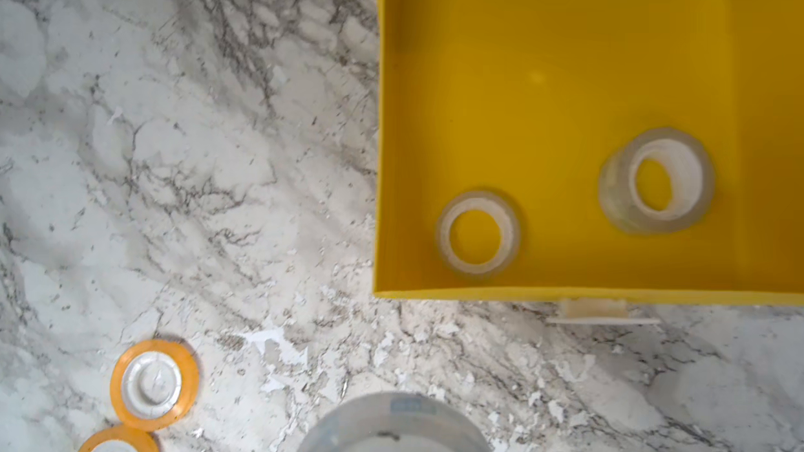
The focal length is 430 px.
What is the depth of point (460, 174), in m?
0.226
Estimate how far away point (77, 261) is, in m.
0.301
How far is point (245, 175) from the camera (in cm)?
30.7
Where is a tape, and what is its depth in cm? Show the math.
Pixel: (154, 388)
Endpoints: (110, 386), (198, 386)
Span in pixels = 198 - 110 = 88 px
Physical span ≈ 5.6 cm
Depth = focal length × physical span / span in pixels = 430 × 5.6 / 88 = 27.4 cm
